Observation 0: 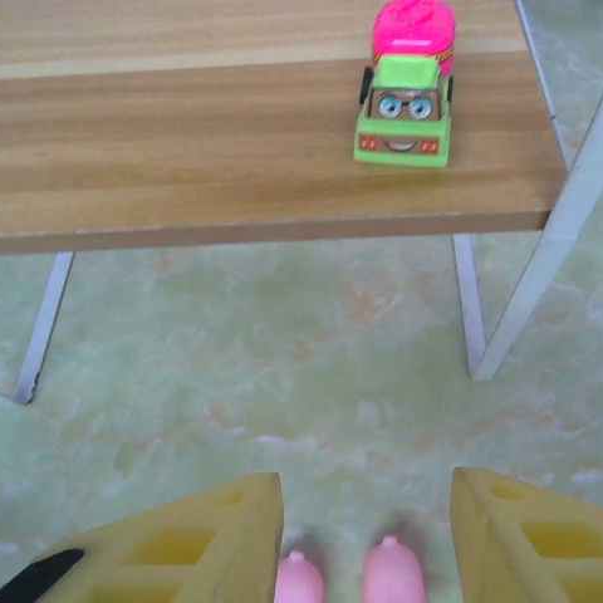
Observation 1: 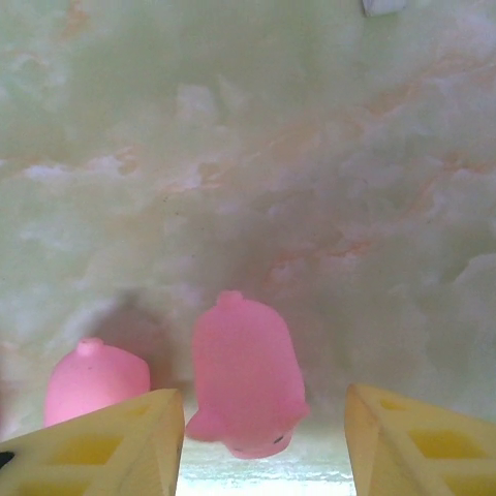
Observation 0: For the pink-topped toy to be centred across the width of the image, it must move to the left.
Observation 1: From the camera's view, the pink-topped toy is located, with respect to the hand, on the left.
